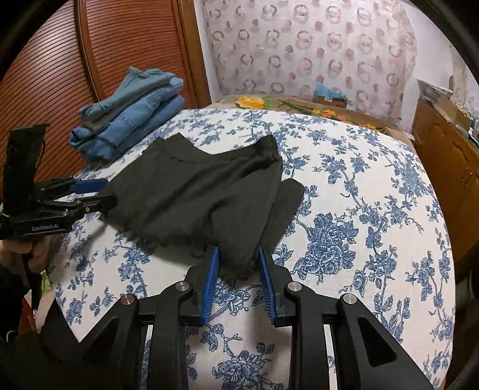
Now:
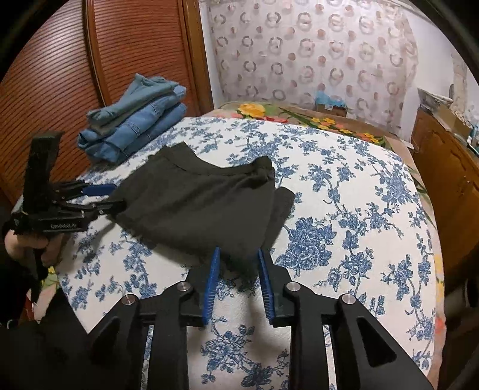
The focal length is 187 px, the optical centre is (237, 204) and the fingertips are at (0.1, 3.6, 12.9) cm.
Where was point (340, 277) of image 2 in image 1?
[366, 280]
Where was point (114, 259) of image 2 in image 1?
[109, 267]
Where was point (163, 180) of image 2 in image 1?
[158, 172]
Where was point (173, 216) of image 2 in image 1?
[169, 208]
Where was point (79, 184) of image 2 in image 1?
[67, 181]
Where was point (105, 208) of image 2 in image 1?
[92, 205]
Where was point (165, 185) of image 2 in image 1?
[161, 177]
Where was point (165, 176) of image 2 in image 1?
[161, 168]
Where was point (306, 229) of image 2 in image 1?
[325, 226]
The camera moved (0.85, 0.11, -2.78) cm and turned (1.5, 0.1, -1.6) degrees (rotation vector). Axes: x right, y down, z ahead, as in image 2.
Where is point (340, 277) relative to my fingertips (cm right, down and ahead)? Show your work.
Match in image 1: (366, 280)
Lens distortion: too large to triangulate
Estimated depth: about 14.1 cm
Right of the camera: about 9.4 cm
Down from the camera: about 6.5 cm
Offset = (right, down, depth) - fingertips = (9.4, 6.5, 14.1) - (0.1, 3.6, 12.9) = (9.3, 2.9, 1.2) cm
Would the fingertips close on that exact spot? no
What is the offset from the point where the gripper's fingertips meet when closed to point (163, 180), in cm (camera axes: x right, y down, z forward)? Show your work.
Match in image 1: (158, 172)
Lens distortion: small
Corrected for the turn = (158, 172) rotated by (-1.5, -0.1, 1.6) degrees = (159, 175)
Parallax in y = 175 - 180 = -5 px, too small to triangulate
Estimated depth: about 22.8 cm
Right of the camera: about -9.6 cm
Down from the camera: about -3.1 cm
Offset = (right, down, depth) - fingertips = (-9.6, -3.1, 22.8) - (0.1, 3.6, 12.9) = (-9.7, -6.7, 9.9) cm
Would the fingertips close on that exact spot? no
